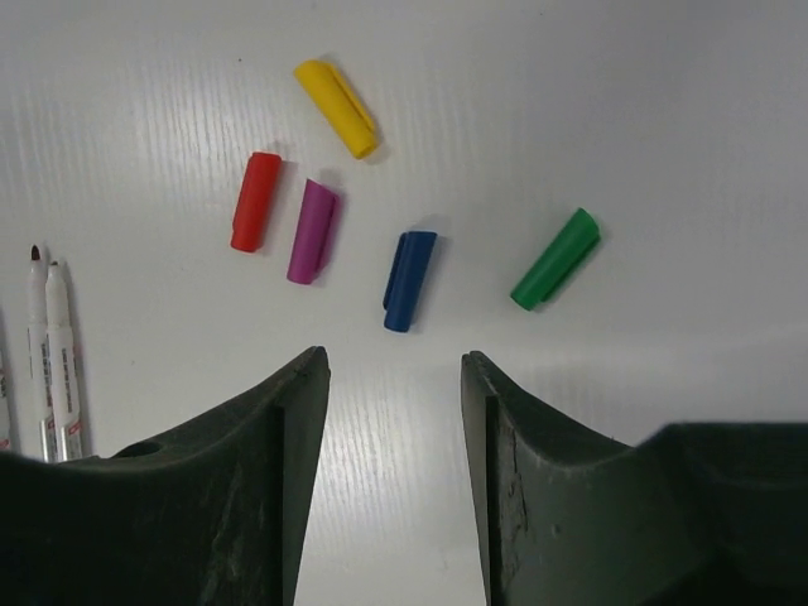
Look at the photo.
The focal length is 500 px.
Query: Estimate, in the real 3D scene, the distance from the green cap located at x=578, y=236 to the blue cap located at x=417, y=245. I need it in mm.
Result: Roughly 60 millimetres.
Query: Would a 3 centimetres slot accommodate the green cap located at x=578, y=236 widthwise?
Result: Yes
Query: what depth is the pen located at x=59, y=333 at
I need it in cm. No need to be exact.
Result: Around 23 centimetres.
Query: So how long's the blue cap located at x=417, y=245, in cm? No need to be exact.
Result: around 4 centimetres
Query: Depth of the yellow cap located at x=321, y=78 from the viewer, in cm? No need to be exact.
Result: 19 centimetres.
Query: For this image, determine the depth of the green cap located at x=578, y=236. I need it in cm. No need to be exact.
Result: Close to 18 centimetres.
